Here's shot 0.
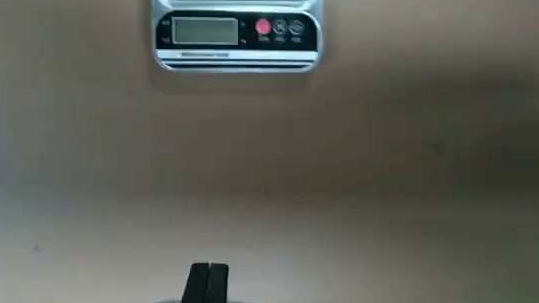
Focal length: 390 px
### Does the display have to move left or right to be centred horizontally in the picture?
right

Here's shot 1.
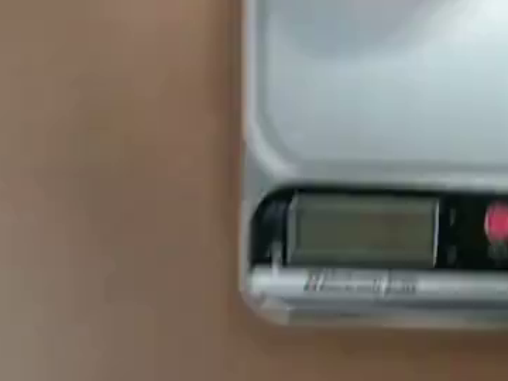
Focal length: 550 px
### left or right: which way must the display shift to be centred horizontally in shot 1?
left

